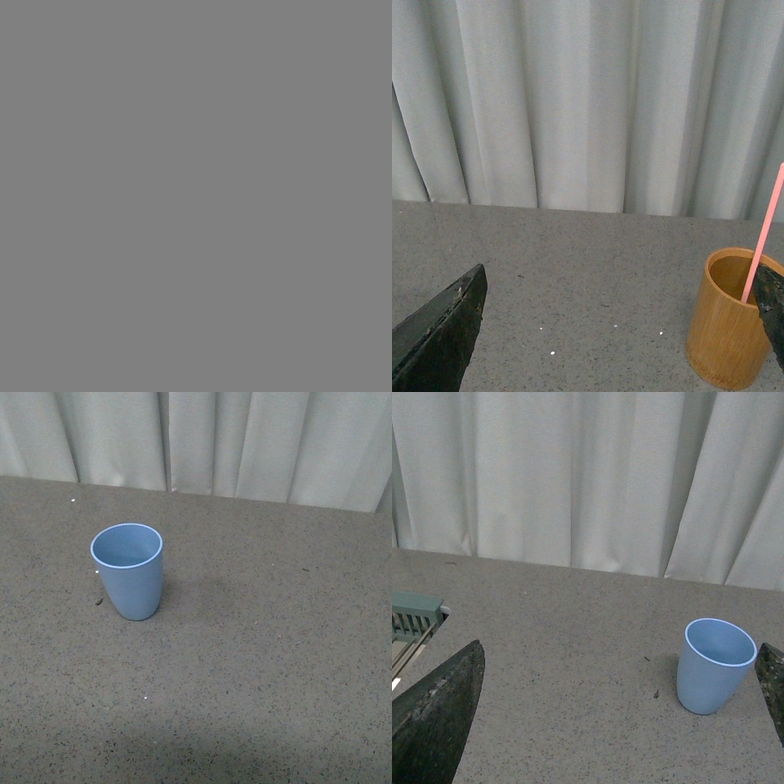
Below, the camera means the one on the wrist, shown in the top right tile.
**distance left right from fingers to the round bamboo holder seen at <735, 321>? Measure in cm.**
Roughly 12.5cm to the right for the round bamboo holder seen at <735, 321>.

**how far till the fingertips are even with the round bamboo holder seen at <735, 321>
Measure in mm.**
121mm.

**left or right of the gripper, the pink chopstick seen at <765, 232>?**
From what I can see, right.

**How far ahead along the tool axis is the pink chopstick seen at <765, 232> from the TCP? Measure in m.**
Around 0.187m forward.

